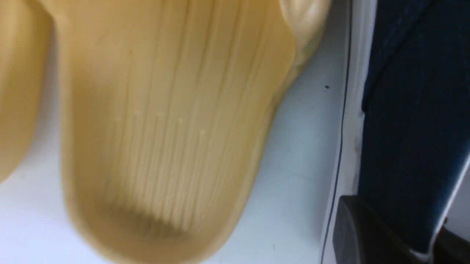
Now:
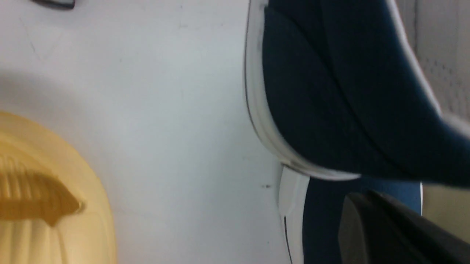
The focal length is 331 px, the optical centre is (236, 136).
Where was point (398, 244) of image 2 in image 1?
on the gripper
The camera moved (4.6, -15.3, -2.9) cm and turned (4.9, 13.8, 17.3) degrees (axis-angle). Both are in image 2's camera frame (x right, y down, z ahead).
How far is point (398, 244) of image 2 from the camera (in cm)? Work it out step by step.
Same point in image 1: it moves with the camera, so can't triangulate
Depth by eye ≈ 8.8 cm
